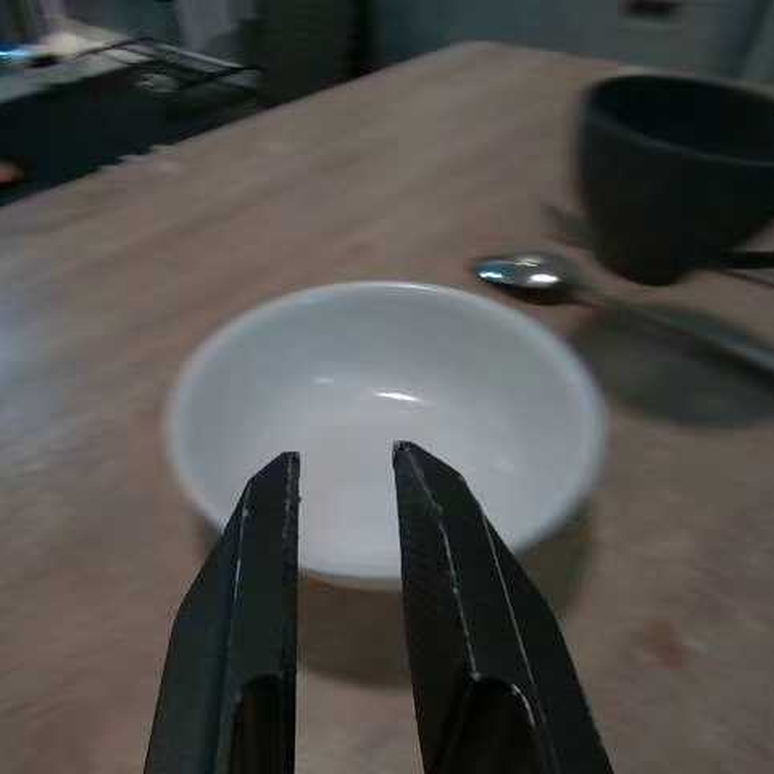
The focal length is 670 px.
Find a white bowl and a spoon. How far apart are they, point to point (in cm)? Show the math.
White bowl: at (247, 394), depth ≈ 27.7 cm
Spoon: at (545, 274), depth ≈ 36.4 cm
Gap in the image plane ≈ 16.9 cm
Depth gap = 36.4 - 27.7 = 8.7 cm
Straight-line distance = √(gap in the image plane² + depth gap²) = √(16.9² + 8.7²) = 19.0 cm
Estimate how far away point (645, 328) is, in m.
0.335
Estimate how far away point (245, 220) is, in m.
0.476
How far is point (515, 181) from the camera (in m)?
0.479
